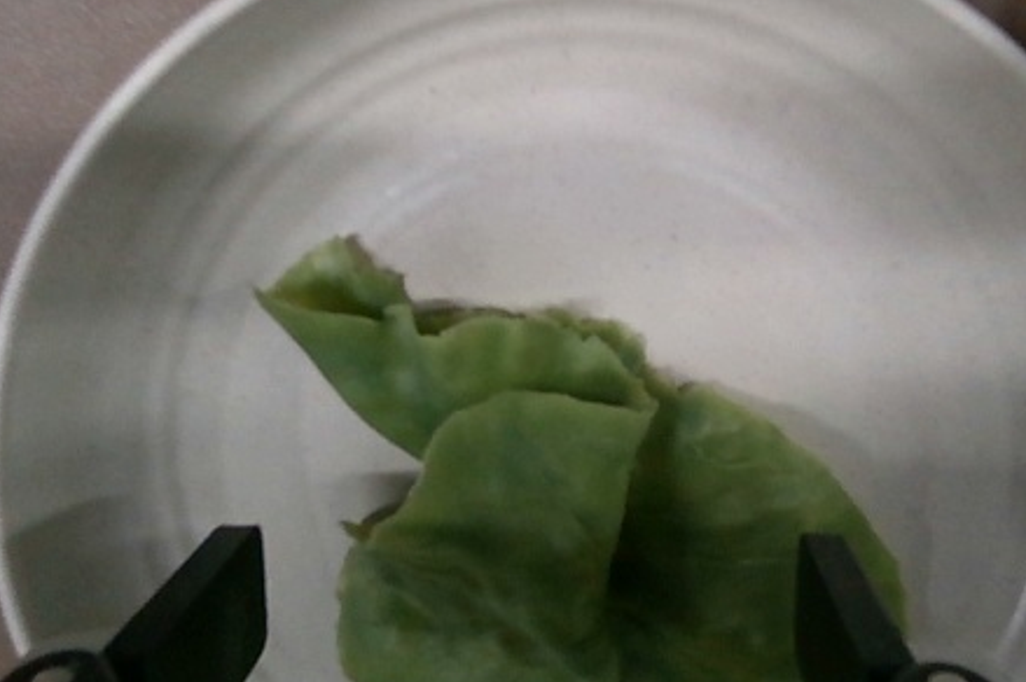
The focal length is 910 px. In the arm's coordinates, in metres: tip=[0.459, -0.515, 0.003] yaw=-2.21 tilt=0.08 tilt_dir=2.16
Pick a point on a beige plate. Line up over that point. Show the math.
Beige plate: at (770, 176)
Spot straight below the gripper: (532, 576)
Error right in the picture ~ 0.043 m
Error up in the picture ~ 0.072 m
Picture right, in the arm's axes = (cos(yaw), sin(yaw)) = (cos(-2.21), sin(-2.21)) = (-0.597, -0.803)
Picture up, in the arm's axes = (-sin(yaw), cos(yaw)) = (0.803, -0.597)
Move = error right * picture right + error up * picture up = 0.043 * (-0.597, -0.803) + 0.072 * (0.803, -0.597) = (0.032, -0.078) m
New position = tip + move = (0.459, -0.515) + (0.032, -0.078) = (0.491, -0.593) m
Distance to move = sqrt(0.032**2 + (-0.078)**2) = 0.084 m
Lined up already (within 0.02 m)? 0.084 >= 0.02, so no
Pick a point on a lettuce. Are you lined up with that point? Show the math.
Lettuce: at (583, 573)
Spot straight below the gripper: (532, 576)
Error right in the picture ~ 0.010 m
Error up in the picture ~ 0.007 m
Picture right, in the arm's axes = (cos(yaw), sin(yaw)) = (cos(-2.21), sin(-2.21)) = (-0.597, -0.803)
Picture up, in the arm's axes = (-sin(yaw), cos(yaw)) = (0.803, -0.597)
Move = error right * picture right + error up * picture up = 0.010 * (-0.597, -0.803) + 0.007 * (0.803, -0.597) = (0.000, -0.012) m
New position = tip + move = (0.459, -0.515) + (0.000, -0.012) = (0.459, -0.527) m
Distance to move = sqrt(0.000**2 + (-0.012)**2) = 0.012 m
Lined up (within 0.02 m)? 0.012 < 0.02, so yes
